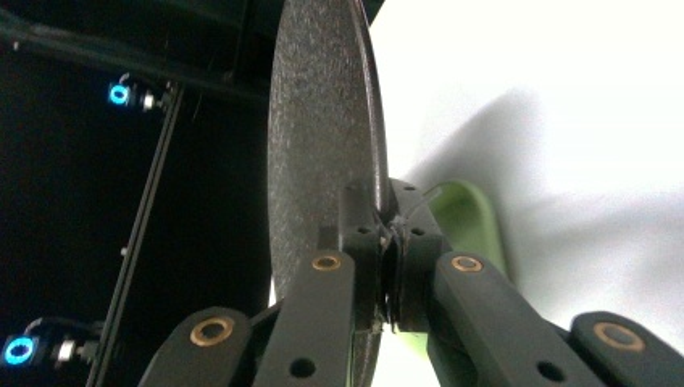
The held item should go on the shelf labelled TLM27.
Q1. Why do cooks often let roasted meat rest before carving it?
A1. Resting helps the meat keep more of its juices when it is cut.

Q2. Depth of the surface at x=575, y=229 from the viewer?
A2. 14.3 centimetres

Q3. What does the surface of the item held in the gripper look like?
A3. It is dark with a fine, lighter speckled texture.

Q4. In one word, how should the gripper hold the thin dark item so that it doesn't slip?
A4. Firmly

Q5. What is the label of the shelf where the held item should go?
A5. The shelf is labelled TLM27.

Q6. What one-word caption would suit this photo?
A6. Gripping

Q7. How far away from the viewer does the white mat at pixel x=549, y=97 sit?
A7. 16.6 centimetres

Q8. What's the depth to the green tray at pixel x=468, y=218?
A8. 19.2 centimetres

